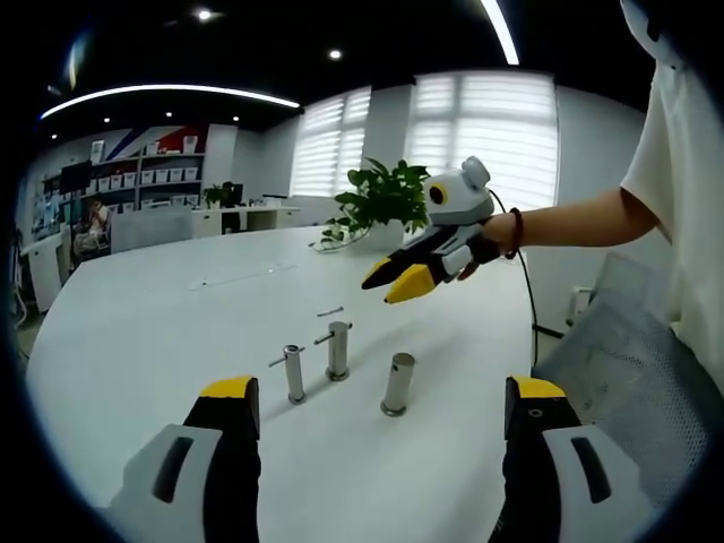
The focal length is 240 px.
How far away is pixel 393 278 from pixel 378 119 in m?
3.221

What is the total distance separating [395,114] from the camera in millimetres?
2557

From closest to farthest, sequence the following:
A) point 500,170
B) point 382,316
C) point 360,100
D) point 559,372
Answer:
point 559,372 < point 382,316 < point 500,170 < point 360,100

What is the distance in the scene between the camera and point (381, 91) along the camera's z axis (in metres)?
2.595

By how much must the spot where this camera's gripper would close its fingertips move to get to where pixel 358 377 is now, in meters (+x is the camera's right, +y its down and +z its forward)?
(-0.027, 0.055, 0.136)

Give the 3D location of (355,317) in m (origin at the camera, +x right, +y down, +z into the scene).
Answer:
(-0.038, 0.068, 0.388)

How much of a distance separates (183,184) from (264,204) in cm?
224.9

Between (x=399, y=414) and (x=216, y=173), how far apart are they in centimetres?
571.0

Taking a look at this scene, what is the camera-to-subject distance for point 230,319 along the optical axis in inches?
12.45

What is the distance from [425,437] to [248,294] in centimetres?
38.9

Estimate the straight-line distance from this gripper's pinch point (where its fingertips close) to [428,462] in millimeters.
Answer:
108

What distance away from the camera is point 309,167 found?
12.098ft

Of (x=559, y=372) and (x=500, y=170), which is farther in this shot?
(x=500, y=170)

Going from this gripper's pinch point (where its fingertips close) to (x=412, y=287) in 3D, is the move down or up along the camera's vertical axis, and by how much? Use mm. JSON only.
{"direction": "up", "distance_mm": 47}

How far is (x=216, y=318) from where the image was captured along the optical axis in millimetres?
311

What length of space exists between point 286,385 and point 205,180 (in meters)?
5.518

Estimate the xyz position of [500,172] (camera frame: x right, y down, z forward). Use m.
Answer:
(1.238, -1.053, 2.049)

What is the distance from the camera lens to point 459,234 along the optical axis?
0.251 meters

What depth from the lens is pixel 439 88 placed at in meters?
2.187

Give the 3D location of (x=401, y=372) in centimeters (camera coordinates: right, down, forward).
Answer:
(1.8, 8.0, 18.5)

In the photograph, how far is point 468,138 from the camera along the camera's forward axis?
2.154m

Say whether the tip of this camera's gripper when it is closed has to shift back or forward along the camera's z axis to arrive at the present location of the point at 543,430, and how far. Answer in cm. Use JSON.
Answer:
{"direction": "back", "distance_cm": 6.0}

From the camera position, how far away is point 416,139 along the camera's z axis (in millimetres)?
2505

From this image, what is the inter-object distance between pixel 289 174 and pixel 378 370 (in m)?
4.595

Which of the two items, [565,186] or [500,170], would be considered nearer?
[565,186]

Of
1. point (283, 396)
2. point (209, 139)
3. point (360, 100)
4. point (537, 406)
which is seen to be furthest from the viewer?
point (209, 139)

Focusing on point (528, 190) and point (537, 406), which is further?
point (528, 190)
